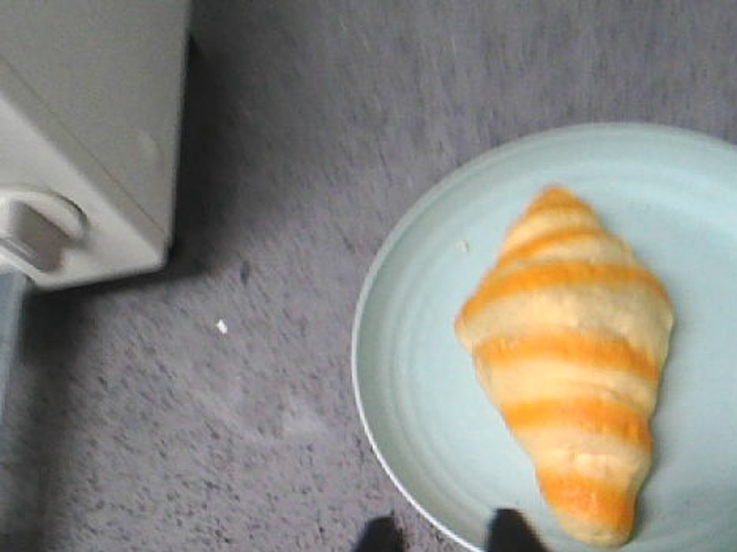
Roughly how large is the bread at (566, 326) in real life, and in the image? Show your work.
Physical size: about 11.4 cm
Endpoints: (511, 226), (647, 470)
Size in pixels = sqrt((647 - 511)^2 + (470 - 226)^2) = 279 px
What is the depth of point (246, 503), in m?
0.33
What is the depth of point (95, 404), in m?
0.37
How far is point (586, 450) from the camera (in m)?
0.28
